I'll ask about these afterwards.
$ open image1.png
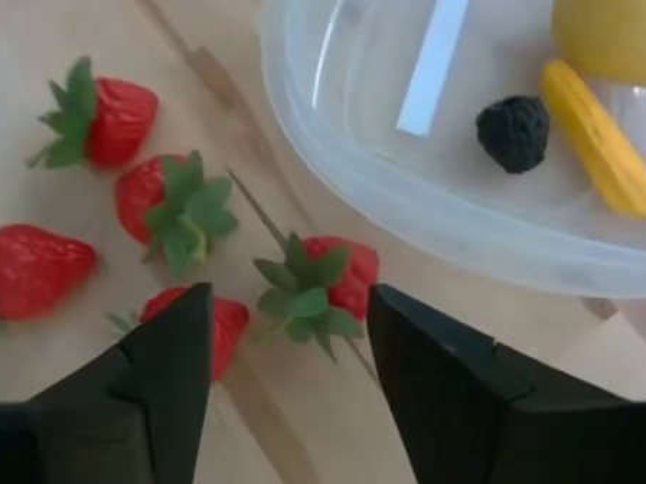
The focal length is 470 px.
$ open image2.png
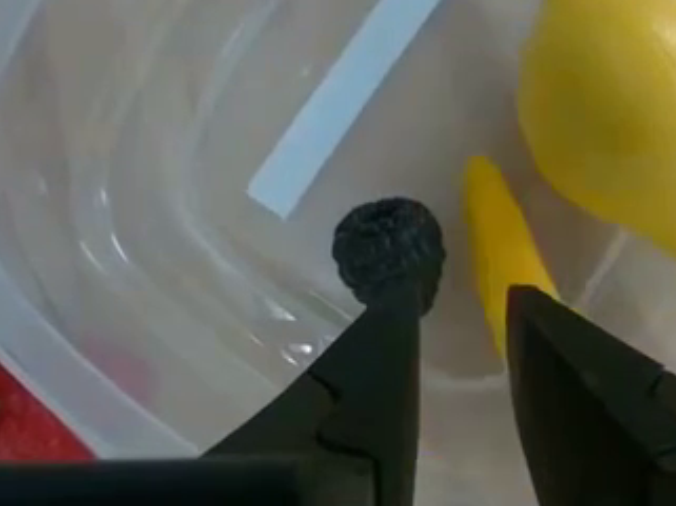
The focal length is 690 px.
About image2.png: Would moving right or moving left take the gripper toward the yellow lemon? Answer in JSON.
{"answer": "right"}

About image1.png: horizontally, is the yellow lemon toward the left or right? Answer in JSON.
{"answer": "right"}

